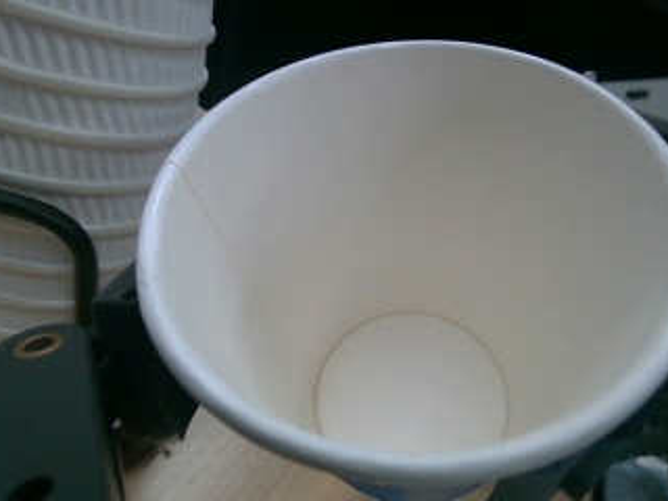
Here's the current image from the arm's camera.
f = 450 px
Give the range difference of the spot at (21, 46) relative to the spot at (165, 184). Answer: 3.7cm
Where along the depth axis is the spot at (67, 63), counting from the camera? Answer: 11.7cm
i need the depth for the spot at (276, 94) Answer: 8.6cm
